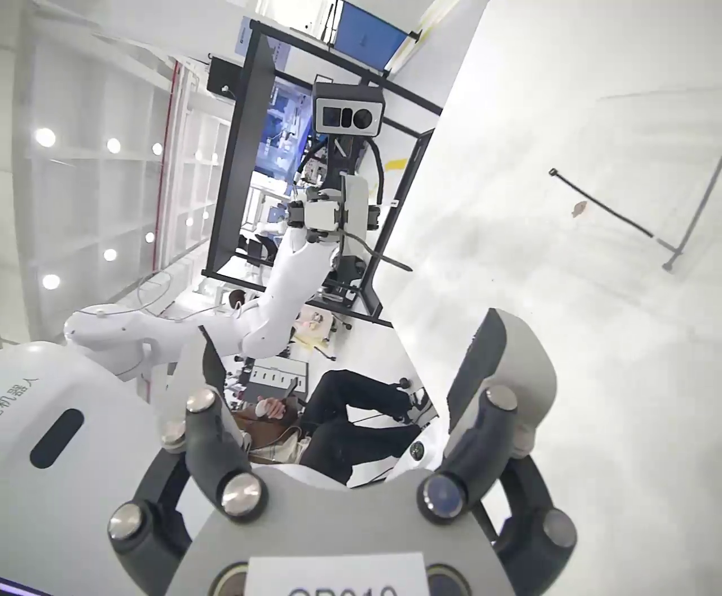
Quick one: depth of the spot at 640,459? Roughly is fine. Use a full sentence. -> The spot at 640,459 appears at a camera distance of 14 cm.
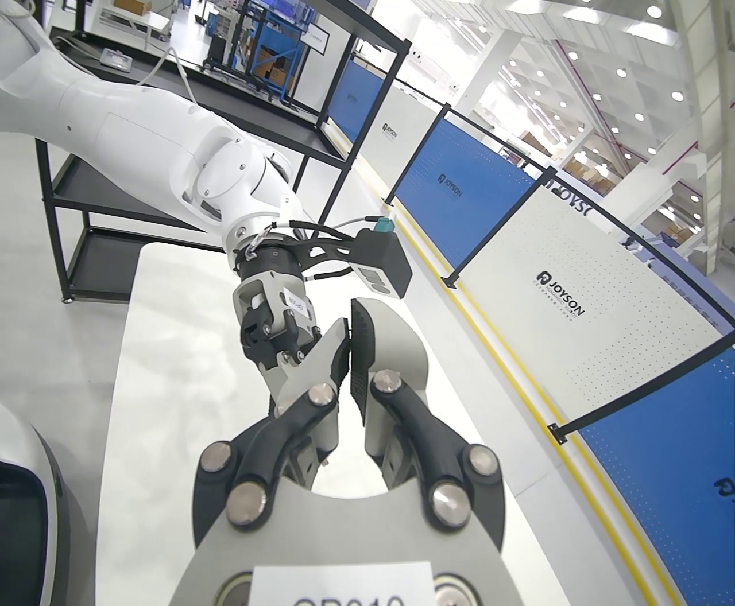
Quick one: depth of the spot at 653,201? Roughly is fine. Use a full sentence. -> The spot at 653,201 appears at a camera distance of 285 cm.
